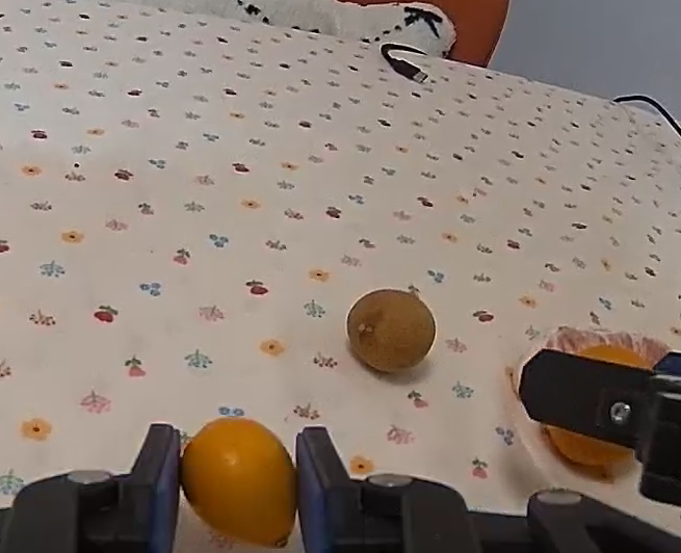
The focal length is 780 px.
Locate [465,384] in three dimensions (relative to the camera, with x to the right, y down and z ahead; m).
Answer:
(0.043, 0.037, 0.262)

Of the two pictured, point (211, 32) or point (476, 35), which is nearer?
point (211, 32)

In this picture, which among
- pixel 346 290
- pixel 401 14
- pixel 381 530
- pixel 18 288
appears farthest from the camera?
pixel 401 14

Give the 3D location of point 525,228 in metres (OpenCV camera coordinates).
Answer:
(0.093, -0.024, 0.380)

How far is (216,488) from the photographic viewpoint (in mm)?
142

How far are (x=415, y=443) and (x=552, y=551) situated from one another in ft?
0.46

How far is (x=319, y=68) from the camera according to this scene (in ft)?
1.60

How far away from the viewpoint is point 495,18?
0.91m

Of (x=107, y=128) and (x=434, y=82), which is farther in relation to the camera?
(x=434, y=82)

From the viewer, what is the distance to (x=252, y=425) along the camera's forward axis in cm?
15.2

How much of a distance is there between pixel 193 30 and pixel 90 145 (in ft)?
0.64

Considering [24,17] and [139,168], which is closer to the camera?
[139,168]

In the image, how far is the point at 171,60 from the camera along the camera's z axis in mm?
424

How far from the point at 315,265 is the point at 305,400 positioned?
74mm

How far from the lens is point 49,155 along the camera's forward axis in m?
0.30

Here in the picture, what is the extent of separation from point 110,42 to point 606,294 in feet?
1.01

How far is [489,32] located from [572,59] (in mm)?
799

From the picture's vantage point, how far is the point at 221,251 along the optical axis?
282mm

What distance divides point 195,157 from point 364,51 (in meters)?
0.26

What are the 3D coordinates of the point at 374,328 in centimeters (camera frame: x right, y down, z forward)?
(1.1, 1.6, 24.3)

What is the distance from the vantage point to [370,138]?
41.5 centimetres

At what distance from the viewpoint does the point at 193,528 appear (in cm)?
18.0

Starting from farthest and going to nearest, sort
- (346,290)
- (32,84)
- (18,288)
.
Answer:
(32,84)
(346,290)
(18,288)
